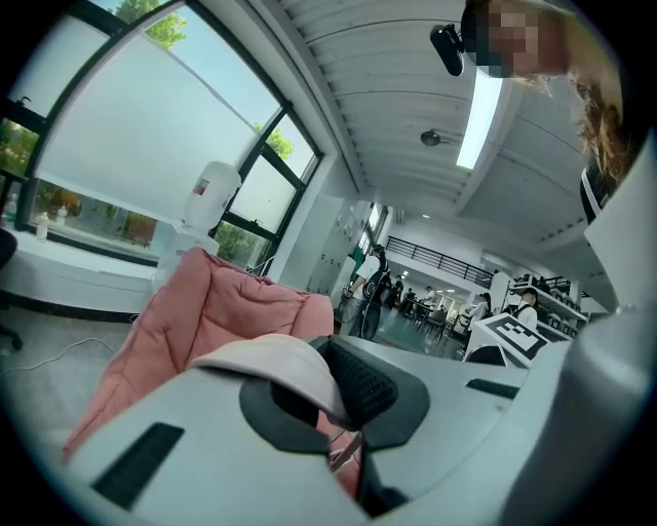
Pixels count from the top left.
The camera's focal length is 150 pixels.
is the surface at 422,265 nearer to camera compared to the surface at 401,157
Answer: Nope
depth from camera for the surface at 374,258
In meters, please.
Answer: 1.96 metres
How far into the scene is the surface at 409,123, counting from the camera? In meters, please.
Answer: 1.42 metres
Checking: how far is the surface at 298,245 from my camera right now? In meters, please.
Answer: 2.08 metres
Compare the depth of the surface at 337,159 and the surface at 236,231. Which is farther?
Answer: The surface at 337,159
What distance separates the surface at 236,231 from the surface at 409,123? In meters, please.
Answer: 2.51 metres
